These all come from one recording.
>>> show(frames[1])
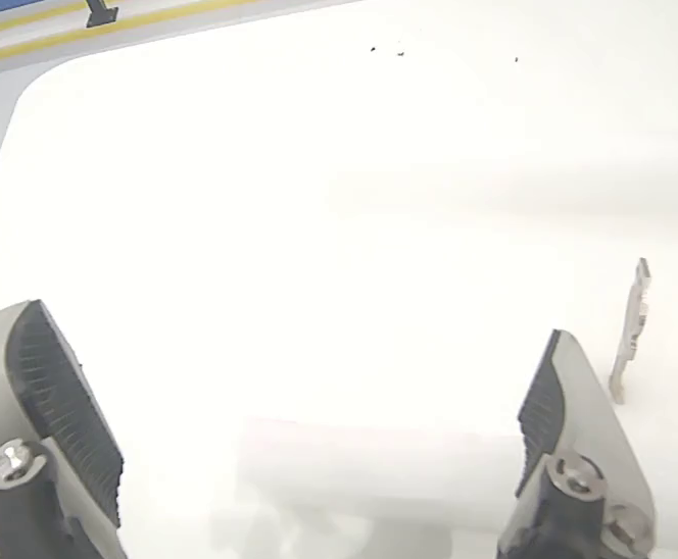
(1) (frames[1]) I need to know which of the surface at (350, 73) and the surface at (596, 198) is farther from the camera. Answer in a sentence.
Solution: Of the surface at (350, 73) and the surface at (596, 198), the more remote from the camera is the surface at (350, 73).
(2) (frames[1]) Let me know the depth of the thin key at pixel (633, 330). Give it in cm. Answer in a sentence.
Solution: Looking through the camera, the thin key at pixel (633, 330) is about 18.3 cm away.
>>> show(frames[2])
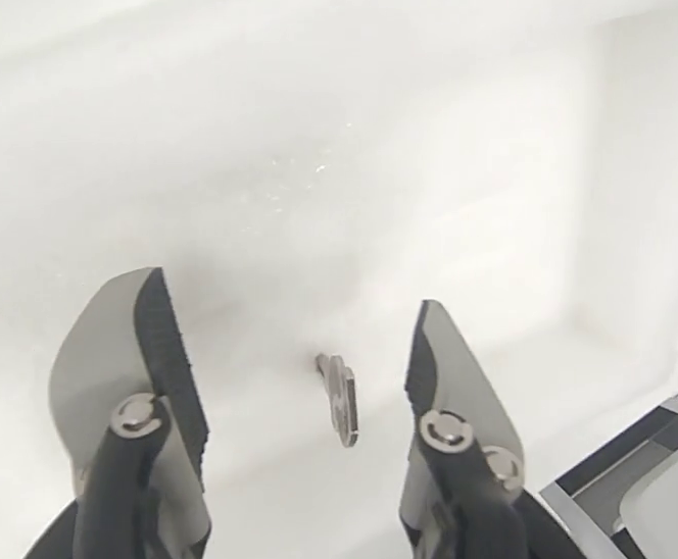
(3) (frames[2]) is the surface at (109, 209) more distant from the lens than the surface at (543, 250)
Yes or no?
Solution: no
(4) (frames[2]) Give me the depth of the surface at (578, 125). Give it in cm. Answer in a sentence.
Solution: The distance between the lens and the surface at (578, 125) is 15.4 cm.
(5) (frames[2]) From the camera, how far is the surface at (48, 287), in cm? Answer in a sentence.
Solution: Along the camera's viewing axis, the surface at (48, 287) is 10.9 cm out.
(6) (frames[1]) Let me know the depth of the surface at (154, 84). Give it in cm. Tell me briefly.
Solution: The surface at (154, 84) sits 34.1 cm from the camera.
